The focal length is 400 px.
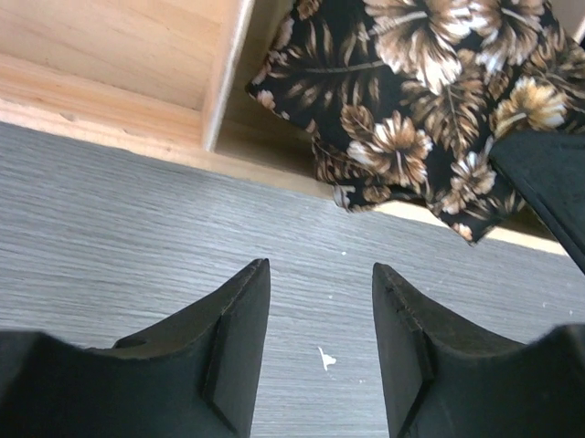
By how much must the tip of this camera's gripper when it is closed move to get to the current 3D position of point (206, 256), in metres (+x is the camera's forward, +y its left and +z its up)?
(0.050, 0.052, 0.000)

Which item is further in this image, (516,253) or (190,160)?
(516,253)

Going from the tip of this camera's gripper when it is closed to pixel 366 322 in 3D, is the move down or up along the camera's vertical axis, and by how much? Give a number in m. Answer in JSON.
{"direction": "down", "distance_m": 0.046}

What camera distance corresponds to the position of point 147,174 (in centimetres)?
17.3

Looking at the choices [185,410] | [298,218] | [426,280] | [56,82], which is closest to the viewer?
[185,410]

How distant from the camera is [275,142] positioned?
0.164 m

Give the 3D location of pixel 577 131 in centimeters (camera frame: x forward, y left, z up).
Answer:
(11.9, -9.2, 2.8)

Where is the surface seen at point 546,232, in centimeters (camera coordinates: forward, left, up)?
(17.4, -11.9, -0.6)

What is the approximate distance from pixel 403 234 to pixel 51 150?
6.67 inches

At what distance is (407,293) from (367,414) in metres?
0.230

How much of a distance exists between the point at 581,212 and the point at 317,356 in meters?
0.178

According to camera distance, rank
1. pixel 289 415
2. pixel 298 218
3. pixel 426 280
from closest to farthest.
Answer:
pixel 298 218 < pixel 426 280 < pixel 289 415

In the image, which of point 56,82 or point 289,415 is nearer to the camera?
point 56,82

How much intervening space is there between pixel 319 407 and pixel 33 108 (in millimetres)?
249

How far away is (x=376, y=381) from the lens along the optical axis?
0.905 ft

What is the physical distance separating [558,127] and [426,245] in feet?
0.372

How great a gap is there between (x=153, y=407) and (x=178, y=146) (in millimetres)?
80

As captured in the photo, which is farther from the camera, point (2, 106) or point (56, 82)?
point (56, 82)

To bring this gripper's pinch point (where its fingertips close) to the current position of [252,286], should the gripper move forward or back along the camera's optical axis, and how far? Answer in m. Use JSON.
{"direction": "back", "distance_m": 0.034}

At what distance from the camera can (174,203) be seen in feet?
0.597

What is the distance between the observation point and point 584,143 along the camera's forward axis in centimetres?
11.5

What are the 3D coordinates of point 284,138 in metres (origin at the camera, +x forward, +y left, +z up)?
(0.171, 0.003, 0.035)

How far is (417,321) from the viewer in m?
0.084

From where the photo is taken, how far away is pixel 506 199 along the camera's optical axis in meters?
0.130

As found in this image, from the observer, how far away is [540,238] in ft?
0.550

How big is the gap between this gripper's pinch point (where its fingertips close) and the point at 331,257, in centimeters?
6.6

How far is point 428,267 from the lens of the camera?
23.3cm
